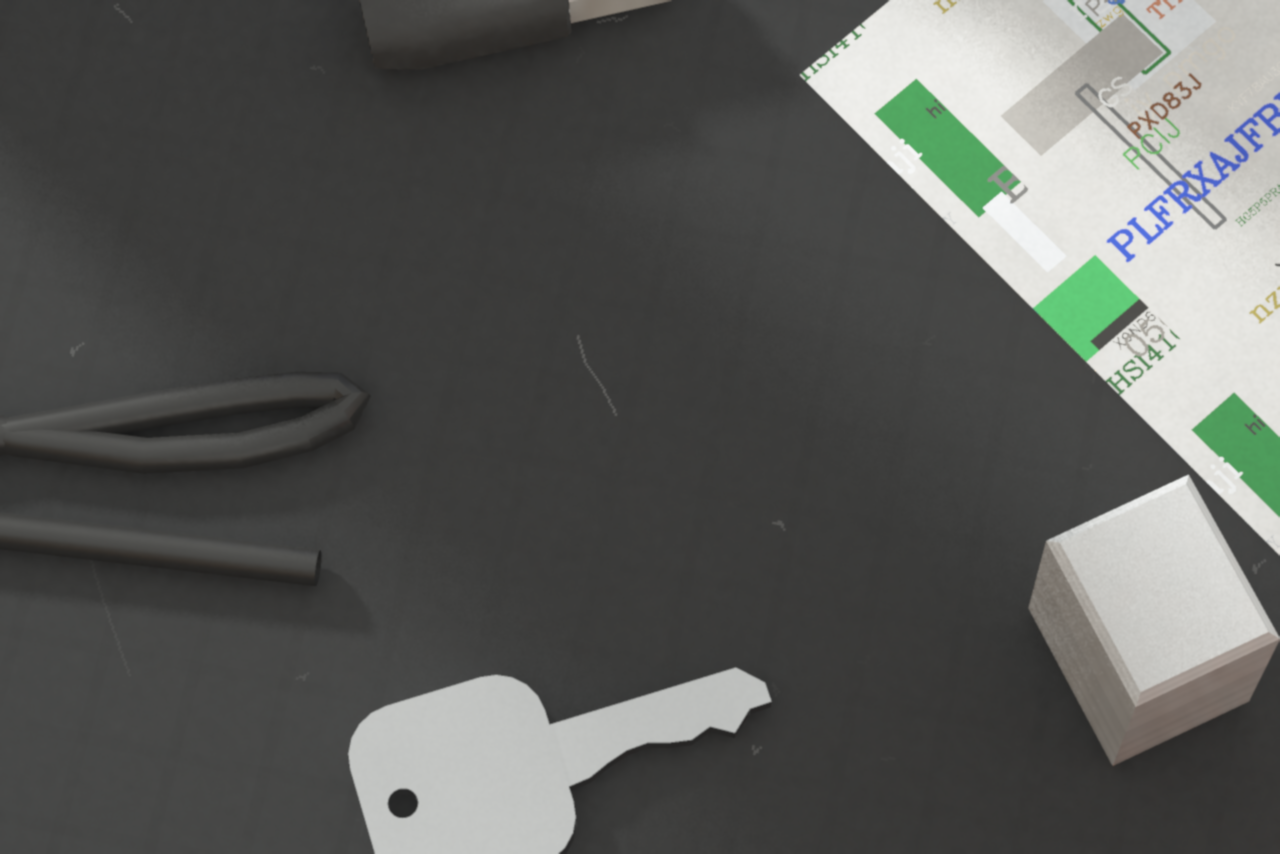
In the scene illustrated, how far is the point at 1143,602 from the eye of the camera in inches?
18.08

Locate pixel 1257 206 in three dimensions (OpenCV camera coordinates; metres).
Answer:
(0.085, -0.030, 0.510)

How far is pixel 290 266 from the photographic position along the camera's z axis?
0.511 meters

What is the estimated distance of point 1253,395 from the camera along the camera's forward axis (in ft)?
1.643

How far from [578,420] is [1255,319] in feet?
0.306

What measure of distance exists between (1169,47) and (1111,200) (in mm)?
25

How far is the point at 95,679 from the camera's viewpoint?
19.34 inches

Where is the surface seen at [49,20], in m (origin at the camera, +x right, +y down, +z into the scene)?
(-0.084, -0.058, 0.524)

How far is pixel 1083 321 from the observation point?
50.5 centimetres

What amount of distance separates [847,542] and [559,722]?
0.151 ft

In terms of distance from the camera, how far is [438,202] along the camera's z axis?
0.513 meters

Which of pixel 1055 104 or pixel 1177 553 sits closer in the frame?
pixel 1177 553

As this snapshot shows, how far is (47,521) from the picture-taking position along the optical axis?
494 mm

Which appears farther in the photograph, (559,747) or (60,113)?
(60,113)

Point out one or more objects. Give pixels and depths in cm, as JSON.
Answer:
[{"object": "key", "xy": [517, 760], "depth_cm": 48.2}]

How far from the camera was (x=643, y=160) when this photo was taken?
1.689ft

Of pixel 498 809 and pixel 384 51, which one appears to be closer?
pixel 498 809
